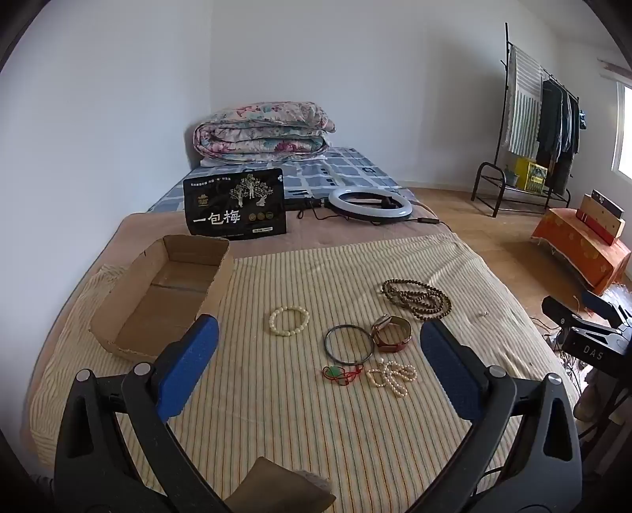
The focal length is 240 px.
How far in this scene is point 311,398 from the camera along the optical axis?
0.255 m

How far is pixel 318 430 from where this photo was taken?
0.723ft

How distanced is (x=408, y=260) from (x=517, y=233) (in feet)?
5.196

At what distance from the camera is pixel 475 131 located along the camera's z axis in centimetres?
166.0

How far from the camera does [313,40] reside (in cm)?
121.8

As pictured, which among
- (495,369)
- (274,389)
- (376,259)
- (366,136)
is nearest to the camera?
(495,369)

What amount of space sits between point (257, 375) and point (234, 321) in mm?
103

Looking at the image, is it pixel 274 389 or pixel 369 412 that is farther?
pixel 274 389

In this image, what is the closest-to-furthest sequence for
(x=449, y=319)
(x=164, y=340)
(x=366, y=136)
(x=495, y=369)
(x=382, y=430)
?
1. (x=495, y=369)
2. (x=382, y=430)
3. (x=164, y=340)
4. (x=449, y=319)
5. (x=366, y=136)

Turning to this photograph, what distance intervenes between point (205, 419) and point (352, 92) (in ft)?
6.108

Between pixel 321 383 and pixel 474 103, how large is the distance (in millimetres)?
2339

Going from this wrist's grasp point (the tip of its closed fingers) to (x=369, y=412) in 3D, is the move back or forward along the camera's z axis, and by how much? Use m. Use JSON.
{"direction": "forward", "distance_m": 0.108}

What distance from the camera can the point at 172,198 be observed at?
819mm

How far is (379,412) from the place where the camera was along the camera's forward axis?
0.238 m

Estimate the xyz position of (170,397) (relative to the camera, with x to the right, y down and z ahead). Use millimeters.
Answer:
(-50, 51, 61)

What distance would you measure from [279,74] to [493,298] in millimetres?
1718

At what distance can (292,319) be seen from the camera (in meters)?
0.362

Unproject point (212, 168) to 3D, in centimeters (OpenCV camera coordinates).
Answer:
(-54.9, -42.4, 114.6)

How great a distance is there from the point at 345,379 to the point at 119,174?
814 mm

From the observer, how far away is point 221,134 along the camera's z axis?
1.085 metres

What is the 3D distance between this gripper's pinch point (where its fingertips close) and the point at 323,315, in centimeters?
24.8

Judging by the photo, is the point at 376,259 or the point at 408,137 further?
the point at 408,137

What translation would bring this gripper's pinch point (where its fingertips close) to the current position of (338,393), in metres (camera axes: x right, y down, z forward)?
(0.026, 0.143, 0.132)

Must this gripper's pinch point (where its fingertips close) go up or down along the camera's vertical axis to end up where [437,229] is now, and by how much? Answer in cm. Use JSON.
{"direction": "up", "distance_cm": 8.9}

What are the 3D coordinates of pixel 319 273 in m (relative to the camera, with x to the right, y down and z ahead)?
(0.005, 0.046, 0.455)

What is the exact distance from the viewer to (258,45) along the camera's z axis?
118.7 centimetres

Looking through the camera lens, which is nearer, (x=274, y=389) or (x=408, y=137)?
(x=274, y=389)
